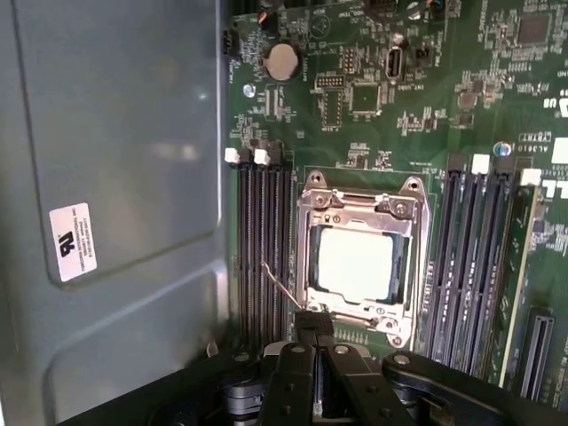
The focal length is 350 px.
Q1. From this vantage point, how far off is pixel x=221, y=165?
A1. 229 mm

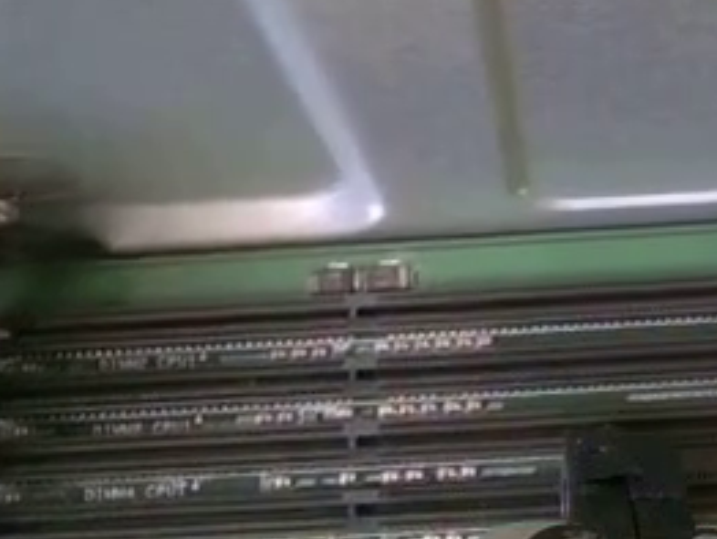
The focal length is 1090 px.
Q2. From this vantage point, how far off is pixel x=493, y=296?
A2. 179 mm

